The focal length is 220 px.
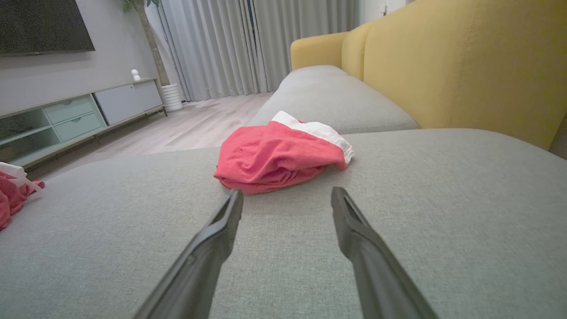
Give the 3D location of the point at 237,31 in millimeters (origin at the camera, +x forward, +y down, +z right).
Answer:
(3282, -2224, -701)

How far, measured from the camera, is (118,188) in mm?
366

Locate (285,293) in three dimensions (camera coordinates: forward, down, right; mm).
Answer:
(180, 96, 2)

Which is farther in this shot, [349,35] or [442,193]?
[349,35]

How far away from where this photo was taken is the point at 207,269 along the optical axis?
2.72 inches

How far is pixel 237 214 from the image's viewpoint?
0.315ft

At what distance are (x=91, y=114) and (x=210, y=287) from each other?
260.7 centimetres

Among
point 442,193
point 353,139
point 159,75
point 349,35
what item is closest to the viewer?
point 442,193

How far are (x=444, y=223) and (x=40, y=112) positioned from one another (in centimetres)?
249.0

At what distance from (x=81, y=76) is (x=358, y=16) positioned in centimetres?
348.5

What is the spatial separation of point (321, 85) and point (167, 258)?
1064 mm

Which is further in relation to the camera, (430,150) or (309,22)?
(309,22)

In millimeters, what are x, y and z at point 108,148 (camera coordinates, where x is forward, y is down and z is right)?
(2000, -268, -1638)

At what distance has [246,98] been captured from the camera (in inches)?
133.18

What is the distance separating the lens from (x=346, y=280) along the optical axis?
0.598 ft

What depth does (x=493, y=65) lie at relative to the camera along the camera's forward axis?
0.46m

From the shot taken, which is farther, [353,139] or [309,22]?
[309,22]

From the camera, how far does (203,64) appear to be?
11.708 ft

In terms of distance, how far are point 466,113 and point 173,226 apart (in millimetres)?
679

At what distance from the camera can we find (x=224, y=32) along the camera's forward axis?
3301 mm

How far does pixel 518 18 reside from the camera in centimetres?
41.4

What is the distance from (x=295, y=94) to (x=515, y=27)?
2.350ft

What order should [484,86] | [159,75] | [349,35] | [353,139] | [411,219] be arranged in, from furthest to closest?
[159,75]
[349,35]
[484,86]
[353,139]
[411,219]
